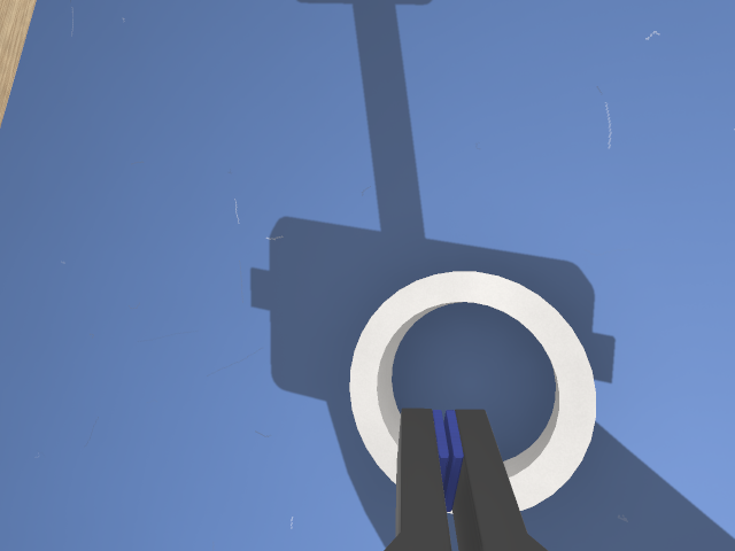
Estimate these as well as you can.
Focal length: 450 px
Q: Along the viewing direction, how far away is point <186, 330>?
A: 27.0 cm
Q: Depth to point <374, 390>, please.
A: 20.4 cm
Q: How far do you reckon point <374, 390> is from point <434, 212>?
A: 9.0 cm
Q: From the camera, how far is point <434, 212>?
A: 22.5 cm
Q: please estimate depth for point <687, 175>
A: 19.0 cm
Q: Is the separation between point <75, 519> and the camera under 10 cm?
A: No
